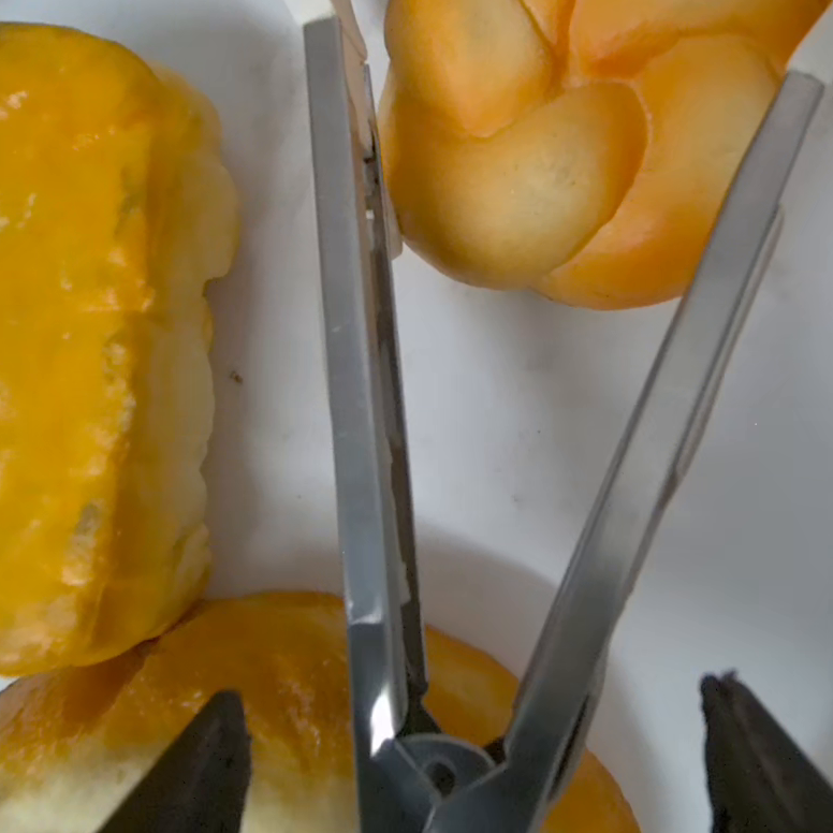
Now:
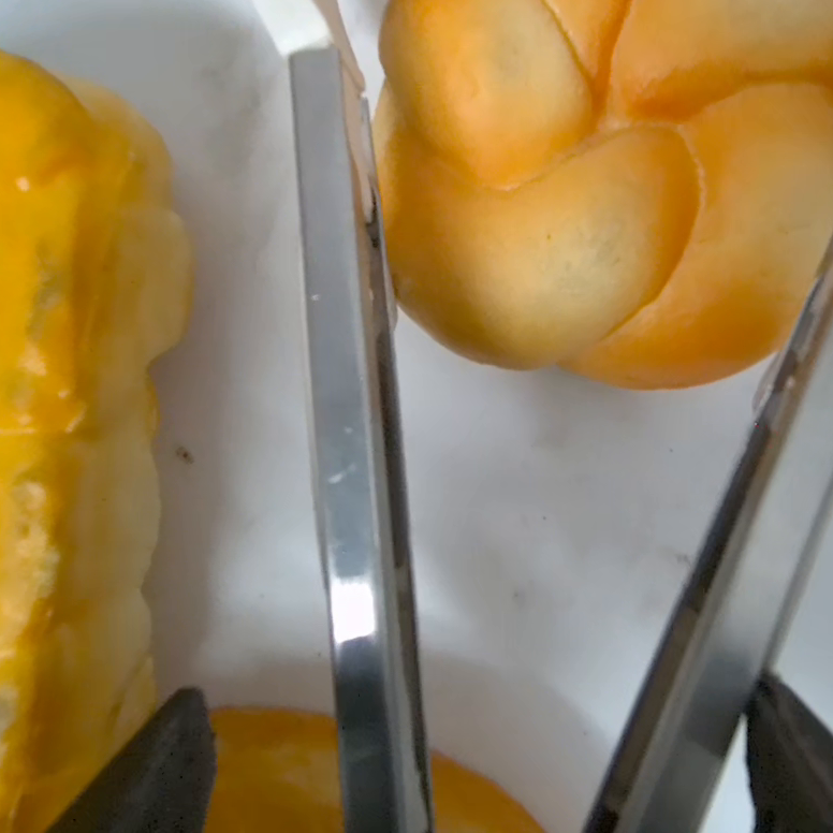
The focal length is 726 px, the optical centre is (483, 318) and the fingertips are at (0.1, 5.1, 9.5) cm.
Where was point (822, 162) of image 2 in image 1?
[745, 97]
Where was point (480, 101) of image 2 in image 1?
[458, 63]
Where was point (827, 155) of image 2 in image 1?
[748, 90]
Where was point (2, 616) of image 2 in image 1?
[94, 444]
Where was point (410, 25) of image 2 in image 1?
[404, 10]
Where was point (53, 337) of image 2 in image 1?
[132, 239]
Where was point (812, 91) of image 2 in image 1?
[733, 40]
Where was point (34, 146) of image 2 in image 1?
[120, 102]
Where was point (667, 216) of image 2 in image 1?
[615, 148]
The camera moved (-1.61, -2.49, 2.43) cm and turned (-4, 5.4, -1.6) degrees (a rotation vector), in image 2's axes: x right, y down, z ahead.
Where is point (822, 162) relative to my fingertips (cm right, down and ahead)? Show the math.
Match in image 1: (745, 97)
Lens distortion: small
With the camera's turn undone = (745, 97) rotated by (4, -5.4, 1.6) degrees = (682, 54)
Disparity in x = 682 - 822 = -140 px
Pixels from centre = 682 - 483 = 199 px
Depth = (focal length · move right - pixels from centre · move ahead) / disparity = (726 · (-1.61) - 199 · 2.43) / (-140) = (-1168.86 - 483.57) / (-140) = -1652.43 / (-140) = 11.8 cm
Right of the camera = (x - centre x) · depth / focal length = (822 - 483) · 11.8 / 726 = 5.5 cm
Down from the camera = (y - centre y) · depth / focal length = (162 - 318) · 11.8 / 726 = -2.5 cm
Offset = (right, down, depth) - fingertips = (5.5, -2.5, 11.8) - (0.1, 5.1, 9.5) = (5.4, -7.6, 2.3) cm
Between the fingers? no
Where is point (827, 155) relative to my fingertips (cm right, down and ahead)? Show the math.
Match in image 1: (748, 90)
Lens distortion: small
With the camera's turn undone = (748, 90) rotated by (4, -5.4, 1.6) degrees = (685, 47)
Disparity in x = 685 - 827 = -142 px
Pixels from centre = 685 - 483 = 202 px
Depth = (focal length · move right - pixels from centre · move ahead) / disparity = (726 · (-1.61) - 202 · 2.43) / (-142) = (-1168.86 - 490.86) / (-142) = -1659.72 / (-142) = 11.7 cm
Right of the camera = (x - centre x) · depth / focal length = (827 - 483) · 11.7 / 726 = 5.5 cm
Down from the camera = (y - centre y) · depth / focal length = (155 - 318) · 11.7 / 726 = -2.6 cm
Offset = (right, down, depth) - fingertips = (5.5, -2.6, 11.7) - (0.1, 5.1, 9.5) = (5.4, -7.7, 2.2) cm
Between the fingers? no
